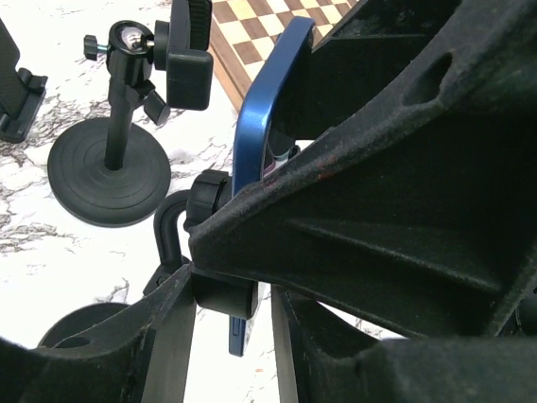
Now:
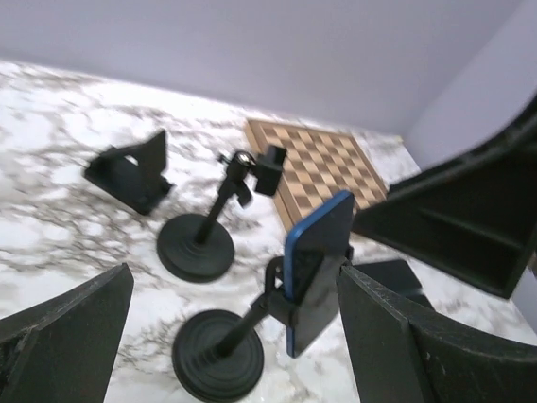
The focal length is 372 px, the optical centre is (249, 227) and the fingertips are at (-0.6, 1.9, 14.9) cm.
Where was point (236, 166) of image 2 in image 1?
[123, 59]
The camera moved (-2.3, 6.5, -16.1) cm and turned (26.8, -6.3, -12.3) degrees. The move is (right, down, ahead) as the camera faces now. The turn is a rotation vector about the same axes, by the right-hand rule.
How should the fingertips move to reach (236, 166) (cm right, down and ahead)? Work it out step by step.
In image 1: (123, 59)
Lens distortion: small
Without the rotation = (123, 59) rotated by (-26.8, 6.3, 12.3) degrees = (194, 228)
Shift in y = 228 − 166 = 62 px
Pixels from centre = 228 − 227 = 1 px
Depth = (focal length × move down − pixels from centre × move ahead) ÷ shift = (372 × 6.5 − 1 × (-16.1)) ÷ 62 = (2418 − (-16.1)) ÷ 62 = 2434.1 ÷ 62 = 39.3 cm
Right of the camera = (x − centre x) × depth ÷ focal length = (236 − 249) × 39.3 ÷ 372 = -1.4 cm
Down from the camera = (y − centre y) × depth ÷ focal length = (166 − 227) × 39.3 ÷ 372 = -6.4 cm
From the fingertips = (right, down, depth) − fingertips = (-1.4, -6.4, 39.3) − (-0.6, 1.9, 14.9) = (-0.8, -8.3, 24.4) cm
Would closing now pinch that exact spot? no
